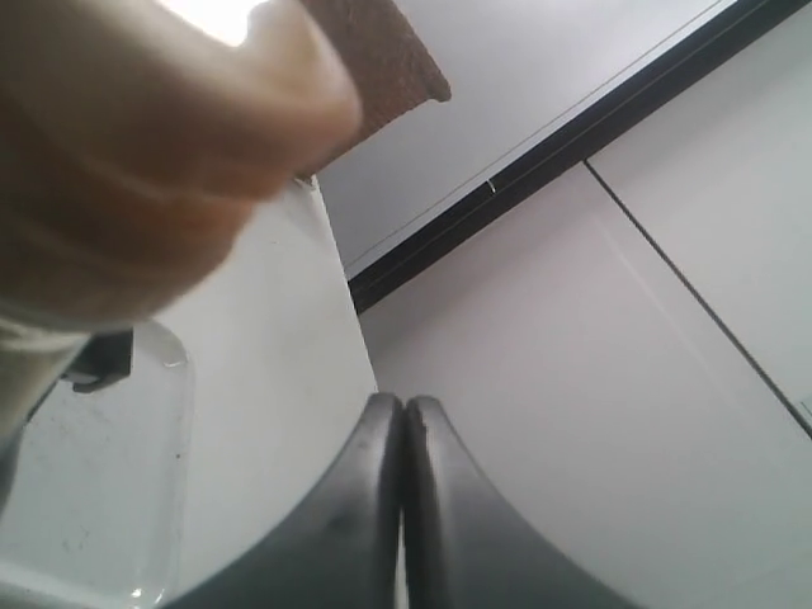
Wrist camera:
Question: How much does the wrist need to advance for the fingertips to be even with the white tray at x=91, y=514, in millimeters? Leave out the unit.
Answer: 142

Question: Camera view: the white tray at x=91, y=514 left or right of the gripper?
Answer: left

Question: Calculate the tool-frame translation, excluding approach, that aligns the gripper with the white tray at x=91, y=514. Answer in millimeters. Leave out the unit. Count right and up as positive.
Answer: [-146, -139]

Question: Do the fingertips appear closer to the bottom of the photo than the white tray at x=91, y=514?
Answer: no

